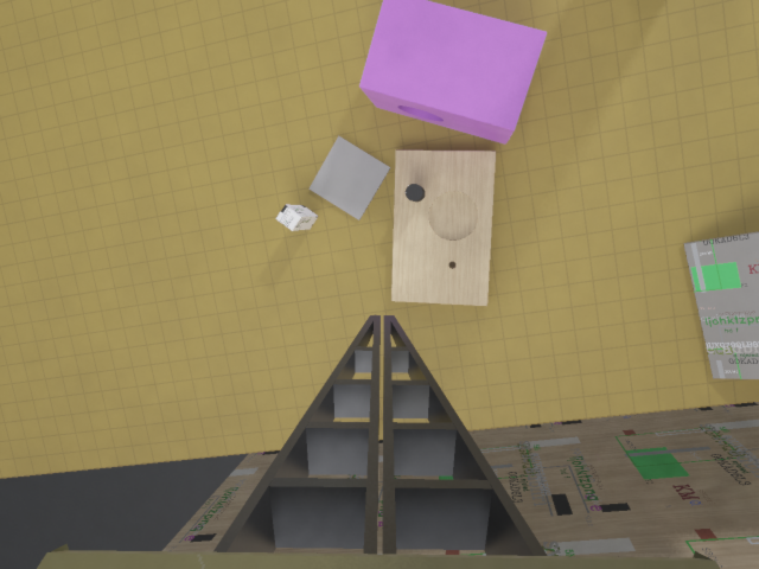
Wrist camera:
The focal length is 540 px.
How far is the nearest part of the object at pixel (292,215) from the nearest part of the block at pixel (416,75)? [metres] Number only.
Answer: 0.11
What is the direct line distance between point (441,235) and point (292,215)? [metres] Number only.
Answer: 0.13
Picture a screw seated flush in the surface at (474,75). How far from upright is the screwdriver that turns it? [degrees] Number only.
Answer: 0
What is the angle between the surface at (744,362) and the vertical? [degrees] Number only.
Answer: 52
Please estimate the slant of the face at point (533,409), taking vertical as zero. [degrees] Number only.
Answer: 90
